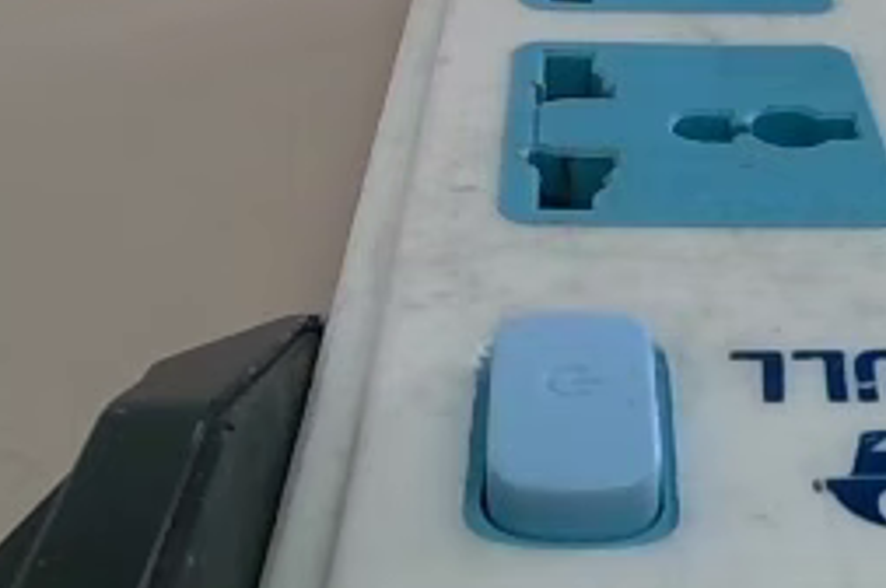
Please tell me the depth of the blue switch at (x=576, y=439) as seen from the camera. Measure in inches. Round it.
I'd estimate 3 inches.
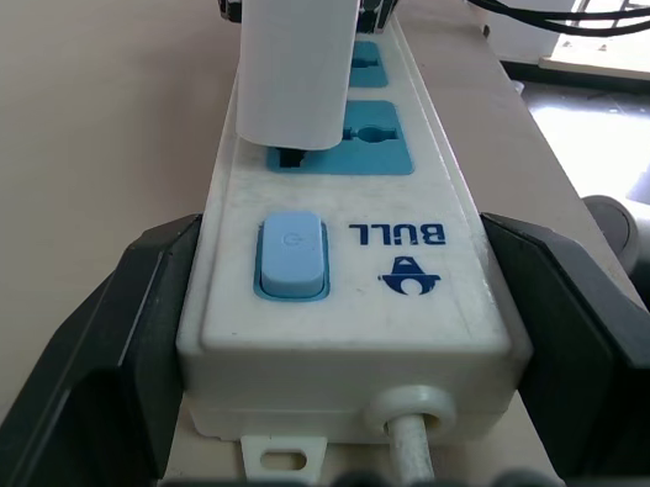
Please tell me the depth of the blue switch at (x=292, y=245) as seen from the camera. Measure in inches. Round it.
I'd estimate 3 inches.
